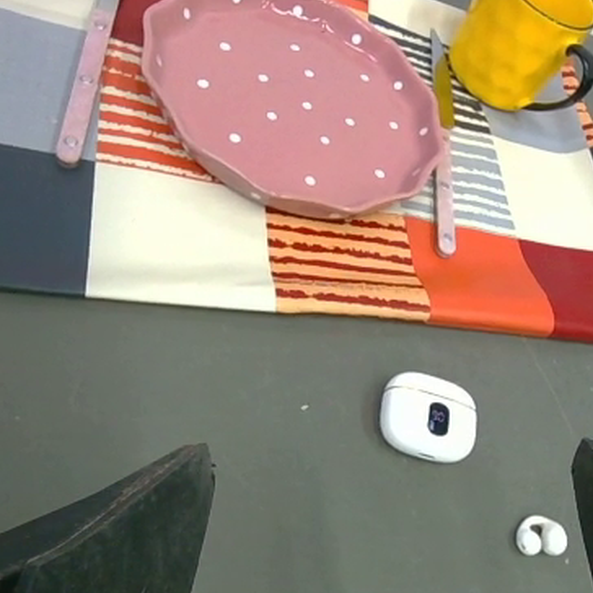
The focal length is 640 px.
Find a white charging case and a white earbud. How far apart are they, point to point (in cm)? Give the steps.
White charging case: pixel (427, 412), depth ≈ 33.1 cm
White earbud: pixel (538, 535), depth ≈ 35.0 cm
Offset in the image plane ≈ 9.3 cm
Depth offset = 35.0 − 33.1 = 1.9 cm
Total distance = √(offset in the image plane² + depth offset²) = √(9.3² + 1.9²) = 9.5 cm
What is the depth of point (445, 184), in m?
0.438
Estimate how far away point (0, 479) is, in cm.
25.9
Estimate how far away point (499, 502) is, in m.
0.354
